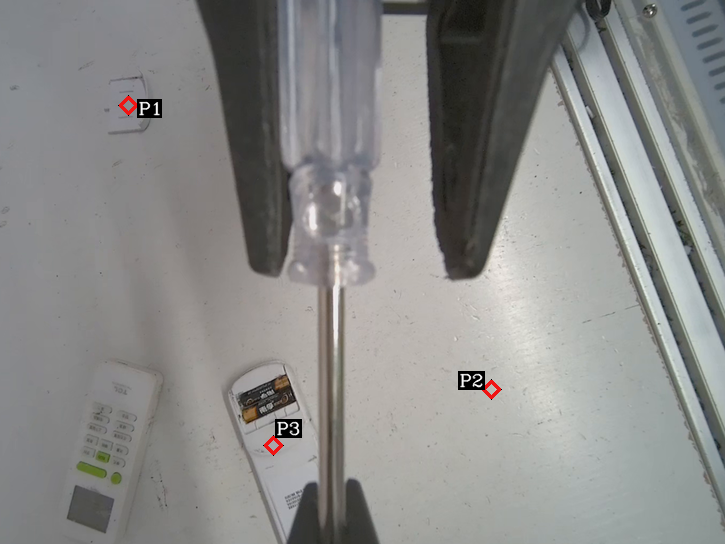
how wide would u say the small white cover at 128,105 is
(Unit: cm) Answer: Maybe 4.2 centimetres.
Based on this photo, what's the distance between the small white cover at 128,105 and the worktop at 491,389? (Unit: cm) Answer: Somewhere around 39.5 centimetres.
